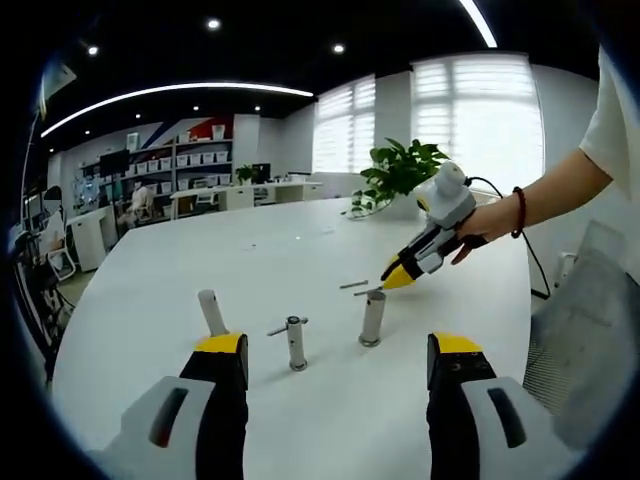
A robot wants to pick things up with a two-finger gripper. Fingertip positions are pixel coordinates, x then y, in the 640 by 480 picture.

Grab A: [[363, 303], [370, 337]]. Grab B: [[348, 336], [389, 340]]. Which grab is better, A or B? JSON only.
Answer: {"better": "A", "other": "misses"}

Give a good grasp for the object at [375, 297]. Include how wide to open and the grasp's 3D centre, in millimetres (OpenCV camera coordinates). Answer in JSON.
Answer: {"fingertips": [[354, 316], [390, 321]], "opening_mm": 41, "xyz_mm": [42, 82, 217]}

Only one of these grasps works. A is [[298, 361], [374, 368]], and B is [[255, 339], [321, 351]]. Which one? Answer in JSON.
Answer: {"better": "B", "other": "misses"}

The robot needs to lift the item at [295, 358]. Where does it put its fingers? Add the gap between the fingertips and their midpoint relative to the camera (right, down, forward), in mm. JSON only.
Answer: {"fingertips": [[262, 356], [321, 337]], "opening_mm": 59, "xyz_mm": [-37, 95, 175]}

